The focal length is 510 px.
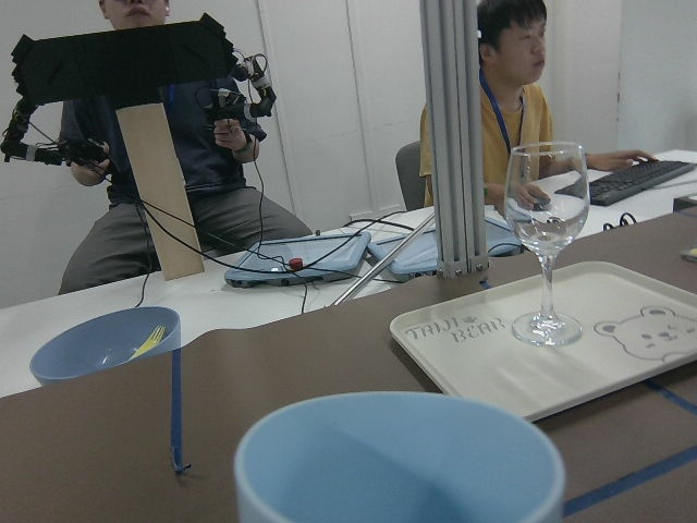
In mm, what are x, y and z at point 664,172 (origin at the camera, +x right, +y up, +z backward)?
(841, 244, -1345)

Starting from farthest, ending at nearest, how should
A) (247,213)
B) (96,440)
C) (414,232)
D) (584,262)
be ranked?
(247,213), (414,232), (584,262), (96,440)

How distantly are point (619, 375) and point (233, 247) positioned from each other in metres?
1.096

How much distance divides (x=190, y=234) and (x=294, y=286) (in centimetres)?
32.0

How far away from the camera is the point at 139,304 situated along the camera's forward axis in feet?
3.502

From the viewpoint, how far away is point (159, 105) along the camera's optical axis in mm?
1087

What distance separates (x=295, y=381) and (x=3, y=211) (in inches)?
86.99

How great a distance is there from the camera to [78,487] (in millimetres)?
420

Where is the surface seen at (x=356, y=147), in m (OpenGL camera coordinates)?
(0.039, 0.604, -2.620)

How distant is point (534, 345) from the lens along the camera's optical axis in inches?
20.27

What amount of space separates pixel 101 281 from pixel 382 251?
0.723 meters

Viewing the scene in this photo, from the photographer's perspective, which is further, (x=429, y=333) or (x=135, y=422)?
(x=429, y=333)

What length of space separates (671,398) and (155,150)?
1.042 meters

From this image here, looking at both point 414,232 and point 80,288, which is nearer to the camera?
point 414,232

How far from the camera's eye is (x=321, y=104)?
2500 millimetres

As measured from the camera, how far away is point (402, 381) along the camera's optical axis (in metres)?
0.492

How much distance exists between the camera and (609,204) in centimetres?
122.9

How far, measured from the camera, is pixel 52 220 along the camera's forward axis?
2.243 metres

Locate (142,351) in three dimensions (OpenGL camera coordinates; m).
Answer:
(-0.308, -0.130, -0.755)

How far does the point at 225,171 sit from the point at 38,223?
3.899 feet

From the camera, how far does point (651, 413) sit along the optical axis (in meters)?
0.402

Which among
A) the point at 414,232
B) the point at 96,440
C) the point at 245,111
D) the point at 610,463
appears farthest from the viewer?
the point at 245,111

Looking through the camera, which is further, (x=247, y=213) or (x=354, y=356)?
(x=247, y=213)
